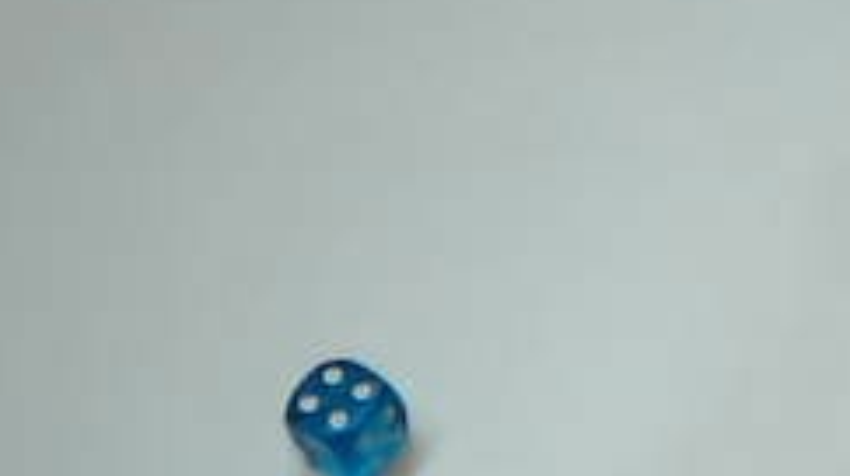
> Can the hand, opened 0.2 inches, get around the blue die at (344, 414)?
no
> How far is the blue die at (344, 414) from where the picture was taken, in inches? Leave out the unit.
7.9
